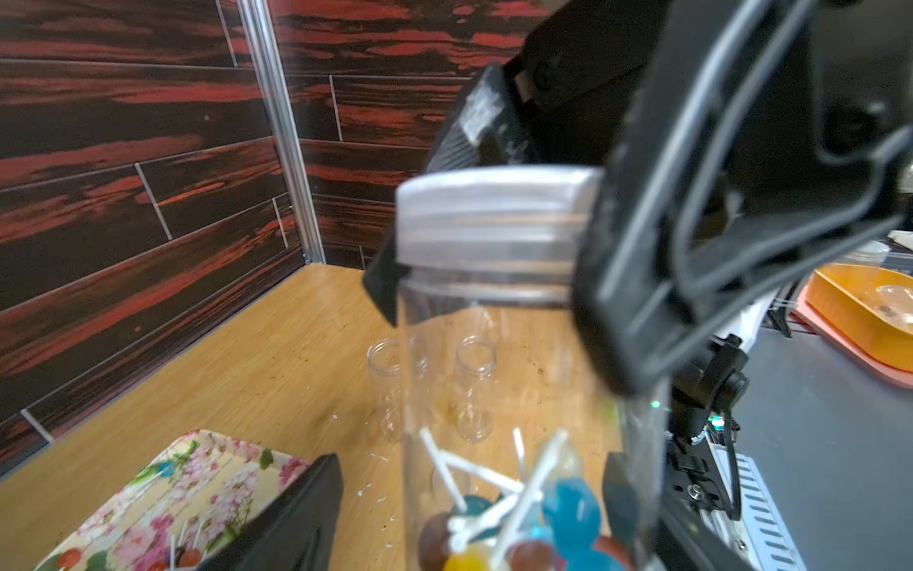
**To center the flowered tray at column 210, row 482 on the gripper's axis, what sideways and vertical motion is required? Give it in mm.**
You'd move 283 mm left and 248 mm down.

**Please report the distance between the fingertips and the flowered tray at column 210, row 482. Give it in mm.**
409 mm, roughly.

